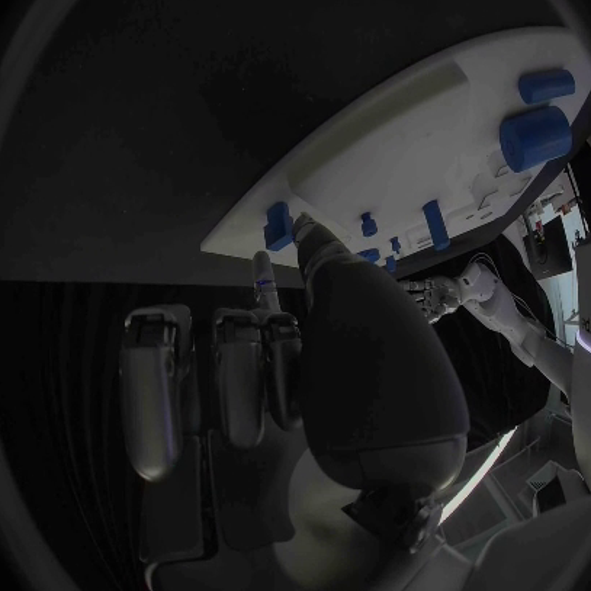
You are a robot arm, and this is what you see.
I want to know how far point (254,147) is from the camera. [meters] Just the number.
0.100
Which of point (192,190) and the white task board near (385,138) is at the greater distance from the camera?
point (192,190)
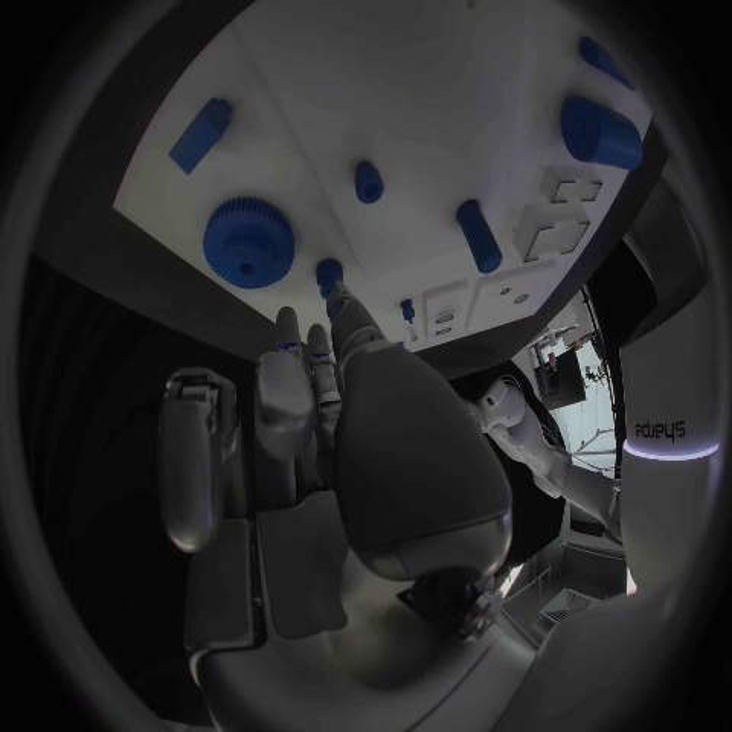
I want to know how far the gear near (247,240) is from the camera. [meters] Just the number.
0.101
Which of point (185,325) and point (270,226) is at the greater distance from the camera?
point (185,325)
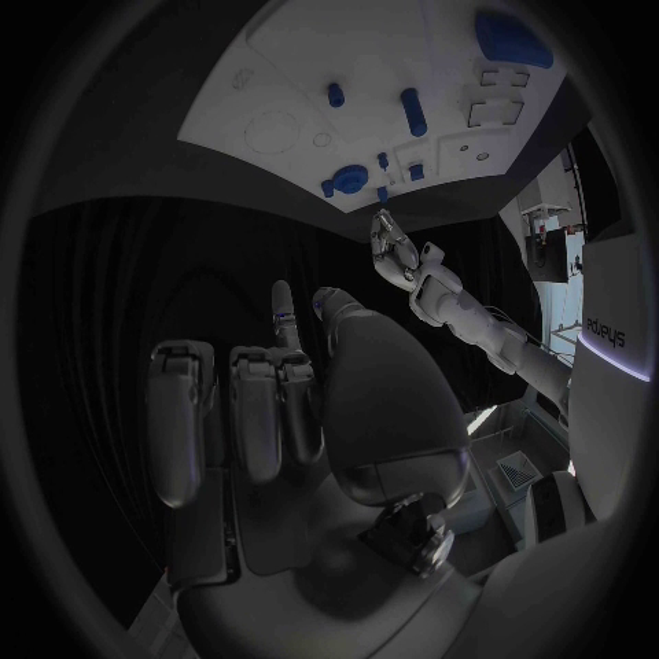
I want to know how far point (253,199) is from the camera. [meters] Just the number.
0.290
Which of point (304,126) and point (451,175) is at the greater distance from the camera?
point (451,175)
